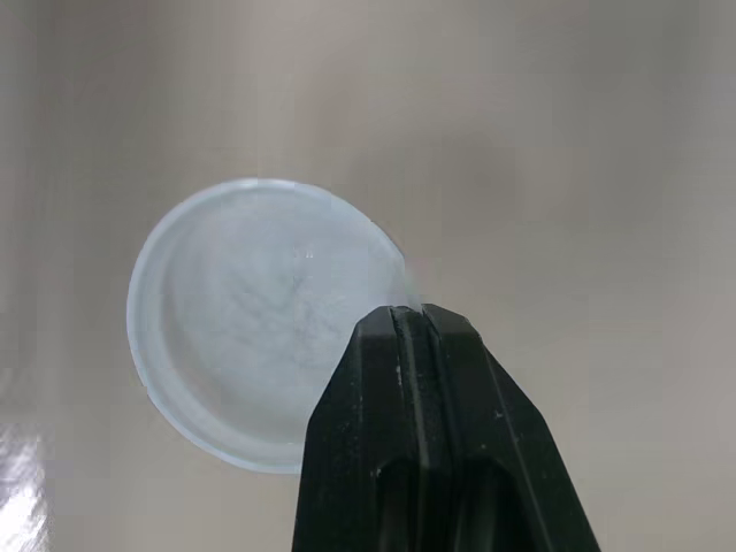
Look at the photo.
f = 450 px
depth reading for the spot at pixel (170, 381) (metres): 0.10
distance camera to the spot at pixel (327, 219) (metres): 0.11
lens-to-spot at pixel (192, 436) distance (metres): 0.10
the spot at pixel (275, 89) distance from the spot at pixel (192, 436) (metres): 0.11
lens-to-spot at pixel (418, 160) distance (metres): 0.15
estimated 3D distance, the spot at pixel (327, 219) to the spot at pixel (413, 343) (metres): 0.05
